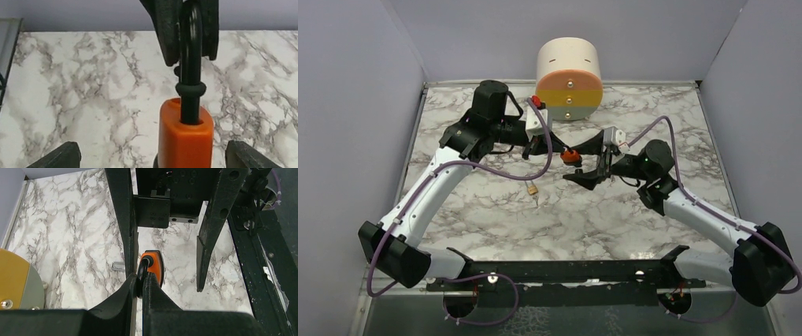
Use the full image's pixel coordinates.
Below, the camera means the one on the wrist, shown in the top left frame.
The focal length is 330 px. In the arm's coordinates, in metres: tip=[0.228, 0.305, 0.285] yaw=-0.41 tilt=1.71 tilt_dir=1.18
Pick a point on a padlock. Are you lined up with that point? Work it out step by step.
Padlock: at (186, 142)
Where the gripper would land, going straight down: (153, 146)
Gap right in the picture ≈ 0.009 m
Gap up in the picture ≈ -0.023 m
Picture right, in the arm's axes = (cos(yaw), sin(yaw)) = (cos(-0.41), sin(-0.41)) = (0.917, -0.399)
Picture up, in the arm's axes = (-sin(yaw), cos(yaw)) = (0.399, 0.917)
Move = gap right · picture right + gap up · picture up = 0.009 · (0.917, -0.399) + (-0.023) · (0.399, 0.917) = (-0.001, -0.025) m
Goal = tip + move = (0.228, 0.305) + (-0.001, -0.025) = (0.227, 0.280) m
Distance to move = √((-0.001)² + (-0.025)²) = 0.025 m
Lined up (within 0.02 m)? 0.025 ≥ 0.02, so no
